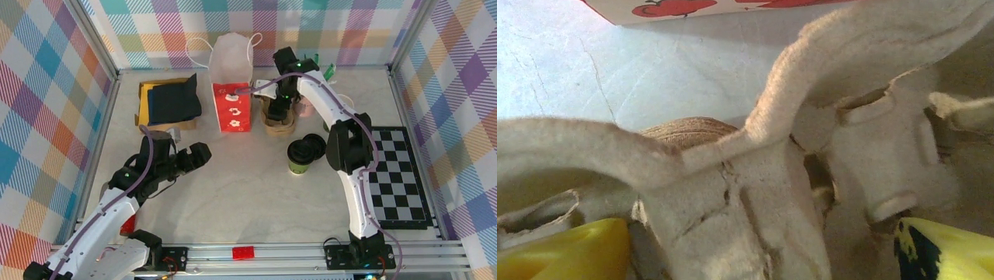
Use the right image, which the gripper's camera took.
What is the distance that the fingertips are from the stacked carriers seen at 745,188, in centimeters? roughly 3.2 centimeters
